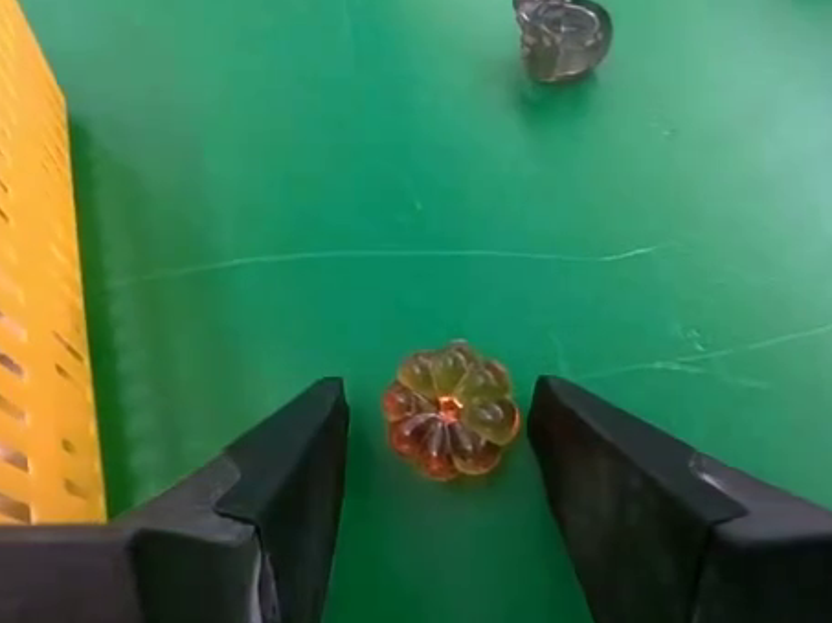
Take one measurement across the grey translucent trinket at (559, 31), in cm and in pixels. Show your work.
Real span ≈ 2.1 cm
Opposite edges: (519, 38), (610, 24)
Span in pixels = √((610 - 519)² + (38 - 24)²) = 92 px
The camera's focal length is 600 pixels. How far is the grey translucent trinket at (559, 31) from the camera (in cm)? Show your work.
Distance from the camera = focal length · real span / span in pixels = 600 · 2.1 / 92 = 13.7 cm
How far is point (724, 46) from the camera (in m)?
0.144
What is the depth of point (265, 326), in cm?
12.7
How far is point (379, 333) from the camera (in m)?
0.124
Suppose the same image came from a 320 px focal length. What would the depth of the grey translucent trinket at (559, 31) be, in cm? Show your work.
Distance from the camera = focal length · real span / span in pixels = 320 · 2.1 / 92 = 7.3 cm
